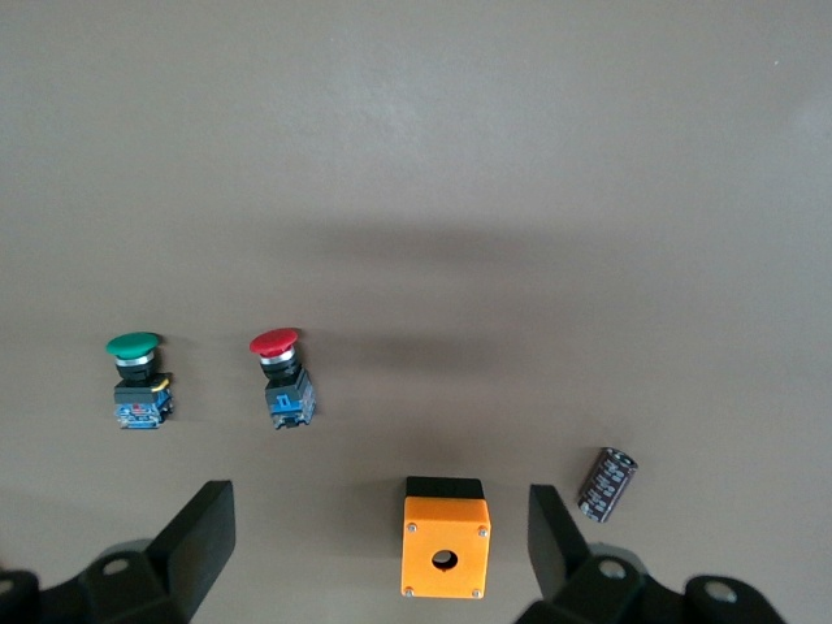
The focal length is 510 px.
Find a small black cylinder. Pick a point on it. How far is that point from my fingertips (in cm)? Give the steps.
Where the fingertips would meet: pixel (386, 497), depth ≈ 16.4 cm
Small black cylinder: pixel (605, 484), depth ≈ 45.0 cm
Ahead = object depth - fingertip depth = 45.0 - 16.4 = 28.6 cm
Right of the fingertips ≈ 17.8 cm
Down from the fingertips ≈ 9.3 cm
Total distance = √(ahead² + right² + down²) = √(28.6² + 17.8² + 9.3²) = 34.9 cm
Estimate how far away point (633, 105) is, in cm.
38.2
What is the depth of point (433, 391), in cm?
44.8
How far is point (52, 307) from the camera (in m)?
0.426
